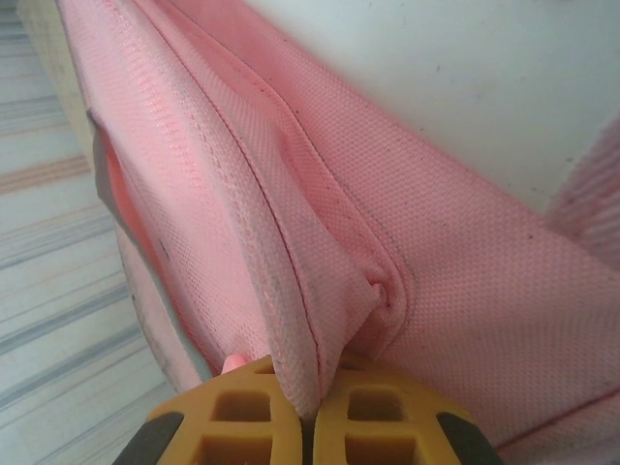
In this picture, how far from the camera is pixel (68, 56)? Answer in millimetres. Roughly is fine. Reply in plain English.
Its depth is about 471mm.
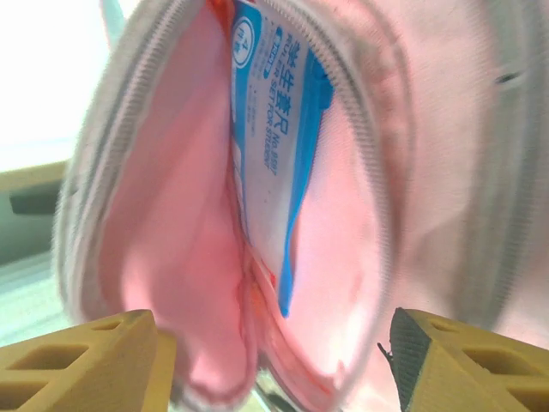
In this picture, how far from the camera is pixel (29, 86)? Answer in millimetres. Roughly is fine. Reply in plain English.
Its depth is about 565mm.
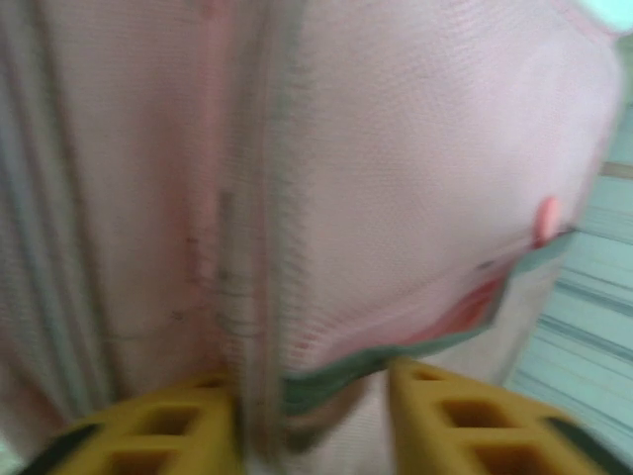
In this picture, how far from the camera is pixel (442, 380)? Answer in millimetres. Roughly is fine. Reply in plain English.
Its depth is about 77mm.
